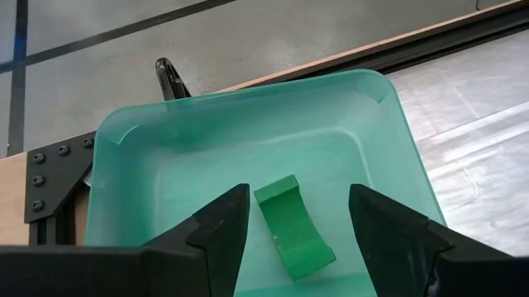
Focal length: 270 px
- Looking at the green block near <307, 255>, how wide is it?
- I'd estimate 0.027 m.
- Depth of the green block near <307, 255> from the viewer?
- It's about 0.173 m away.
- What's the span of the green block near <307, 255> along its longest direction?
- Looks like 0.062 m.
